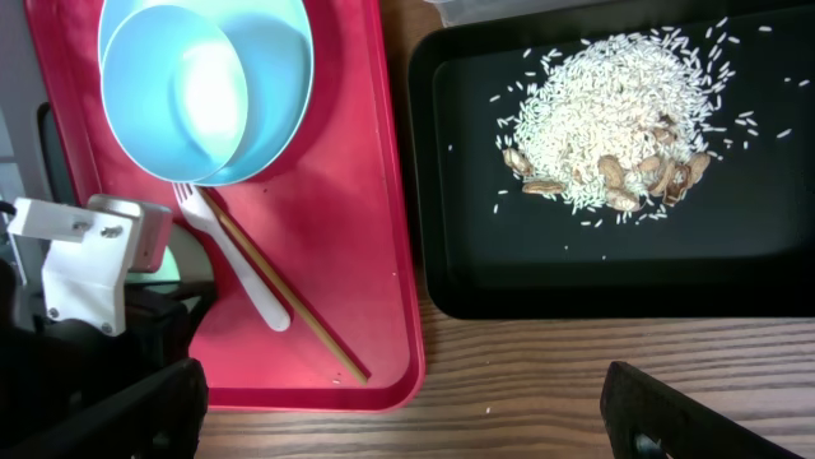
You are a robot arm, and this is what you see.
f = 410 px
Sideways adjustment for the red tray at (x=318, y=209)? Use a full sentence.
I need to move sideways to line up with the red tray at (x=318, y=209), and the move is 6.9 centimetres left.

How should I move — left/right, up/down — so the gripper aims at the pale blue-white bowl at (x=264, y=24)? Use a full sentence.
You point straight at the pale blue-white bowl at (x=264, y=24) after moving 10.5 centimetres left and 8.2 centimetres up.

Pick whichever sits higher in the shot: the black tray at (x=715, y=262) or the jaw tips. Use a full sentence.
The black tray at (x=715, y=262) is higher in the shot.

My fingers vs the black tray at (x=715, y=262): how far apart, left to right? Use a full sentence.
In the left-right direction, the black tray at (x=715, y=262) is displaced from the claw by 20.5 centimetres right.

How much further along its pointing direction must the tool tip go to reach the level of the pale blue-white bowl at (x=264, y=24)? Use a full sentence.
Depth-wise, along the approach, the pale blue-white bowl at (x=264, y=24) lies in front of the fingers by 26.5 centimetres.

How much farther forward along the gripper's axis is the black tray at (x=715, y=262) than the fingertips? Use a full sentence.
The remaining forward travel before the fingers are even with the black tray at (x=715, y=262) is 16.7 centimetres.

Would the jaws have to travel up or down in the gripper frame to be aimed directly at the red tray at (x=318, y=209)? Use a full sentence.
To aim directly at the red tray at (x=318, y=209), the end effector must shift, in its own frame, down.

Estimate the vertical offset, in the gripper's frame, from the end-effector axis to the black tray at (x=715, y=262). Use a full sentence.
The TCP, moving up or down in the tool frame to center on the black tray at (x=715, y=262), needs to go 6.2 centimetres down.

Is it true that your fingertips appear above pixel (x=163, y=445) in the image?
Yes.

